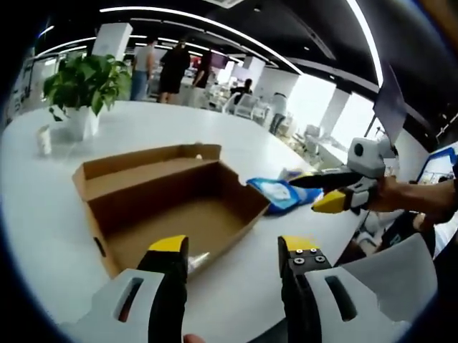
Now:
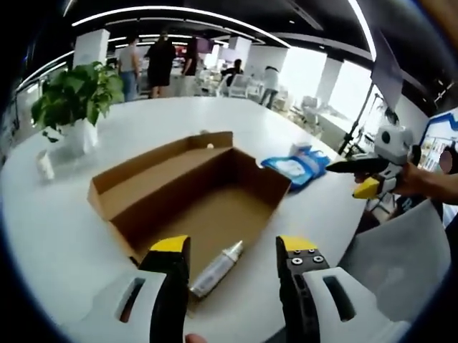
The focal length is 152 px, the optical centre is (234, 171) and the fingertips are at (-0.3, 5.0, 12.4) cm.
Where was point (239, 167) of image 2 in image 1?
[223, 182]
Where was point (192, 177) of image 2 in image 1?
[172, 182]
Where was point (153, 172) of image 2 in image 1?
[139, 171]
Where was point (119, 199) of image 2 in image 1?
[101, 186]
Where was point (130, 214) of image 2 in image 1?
[106, 202]
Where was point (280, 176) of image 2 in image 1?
[260, 196]
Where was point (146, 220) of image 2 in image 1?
[121, 213]
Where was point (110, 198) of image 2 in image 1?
[94, 185]
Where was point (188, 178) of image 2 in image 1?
[168, 181]
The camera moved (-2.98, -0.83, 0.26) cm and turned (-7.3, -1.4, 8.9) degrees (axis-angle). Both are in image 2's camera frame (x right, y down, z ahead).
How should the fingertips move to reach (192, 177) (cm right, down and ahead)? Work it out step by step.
In image 1: (172, 182)
Lens distortion: too large to triangulate
Depth ≈ 26.6 cm
Right of the camera ≈ -7.6 cm
Down from the camera ≈ 1.2 cm
Offset = (right, down, depth) − fingertips = (-7.6, 1.2, 26.6) − (-0.3, 5.0, 12.4) = (-7.3, -3.8, 14.2) cm
If I closed now, would that point be between the fingertips? no
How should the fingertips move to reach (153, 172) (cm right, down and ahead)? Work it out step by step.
In image 1: (139, 171)
Lens distortion: too large to triangulate
Depth ≈ 28.1 cm
Right of the camera ≈ -16.7 cm
Down from the camera ≈ 0.4 cm
Offset = (right, down, depth) − fingertips = (-16.7, 0.4, 28.1) − (-0.3, 5.0, 12.4) = (-16.4, -4.6, 15.7) cm
If I closed now, would that point be between the fingertips? no
